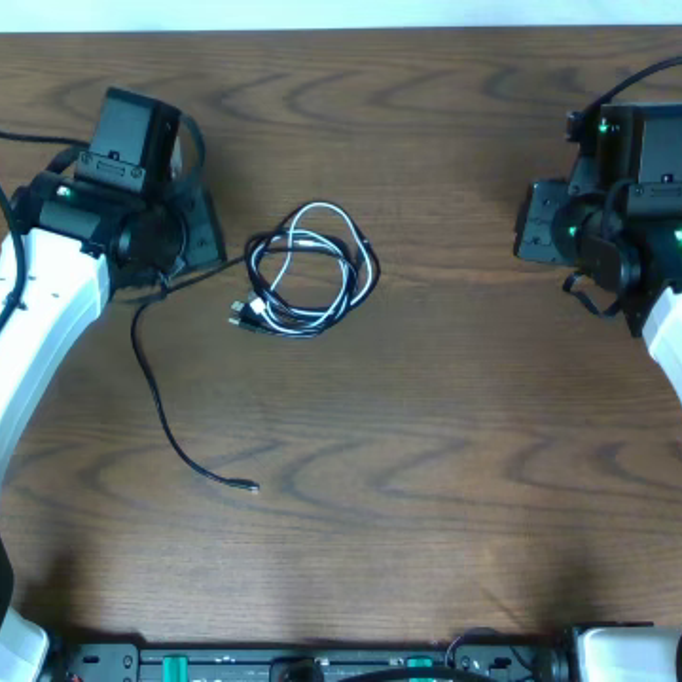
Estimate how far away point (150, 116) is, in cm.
60.0
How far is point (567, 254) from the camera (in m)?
0.682
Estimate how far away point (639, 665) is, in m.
0.585
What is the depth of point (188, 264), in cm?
71.9
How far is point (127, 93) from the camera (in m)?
0.600
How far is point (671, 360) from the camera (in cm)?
51.9
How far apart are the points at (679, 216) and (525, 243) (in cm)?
14.1
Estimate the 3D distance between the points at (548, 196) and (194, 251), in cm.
28.9
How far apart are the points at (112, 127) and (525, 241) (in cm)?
34.6
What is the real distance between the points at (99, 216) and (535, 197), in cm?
36.3
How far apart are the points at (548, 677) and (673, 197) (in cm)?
39.5
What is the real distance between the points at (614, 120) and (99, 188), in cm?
35.2
